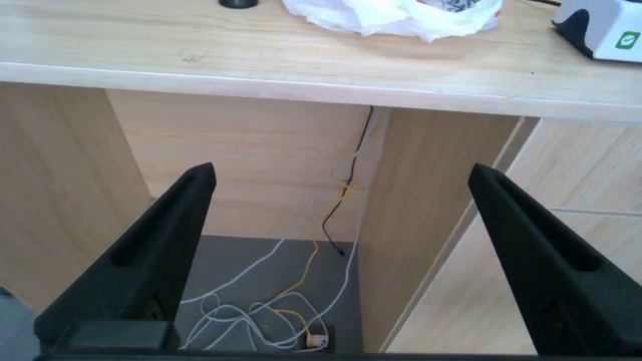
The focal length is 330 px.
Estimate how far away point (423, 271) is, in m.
0.59
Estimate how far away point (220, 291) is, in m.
1.15
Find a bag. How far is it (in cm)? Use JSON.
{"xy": [433, 19], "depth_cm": 34.1}
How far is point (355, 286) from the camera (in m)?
1.18
